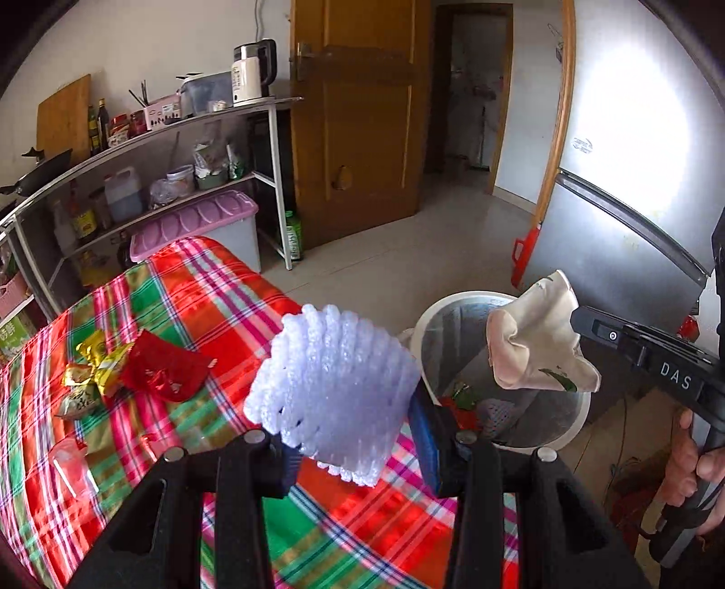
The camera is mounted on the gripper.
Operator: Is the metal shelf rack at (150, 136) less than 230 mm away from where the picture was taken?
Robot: No
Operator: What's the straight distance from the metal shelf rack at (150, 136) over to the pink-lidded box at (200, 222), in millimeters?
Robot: 396 mm
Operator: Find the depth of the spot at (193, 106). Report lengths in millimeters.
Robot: 688 mm
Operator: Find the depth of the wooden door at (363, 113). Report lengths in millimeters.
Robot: 1029 mm
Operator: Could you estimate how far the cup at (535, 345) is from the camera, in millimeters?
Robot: 142 mm
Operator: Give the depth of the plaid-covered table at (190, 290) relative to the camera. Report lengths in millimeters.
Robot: 287 mm
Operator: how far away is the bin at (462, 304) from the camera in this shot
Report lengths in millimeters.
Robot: 363 mm
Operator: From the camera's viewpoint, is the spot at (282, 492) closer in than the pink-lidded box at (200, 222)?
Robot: Yes
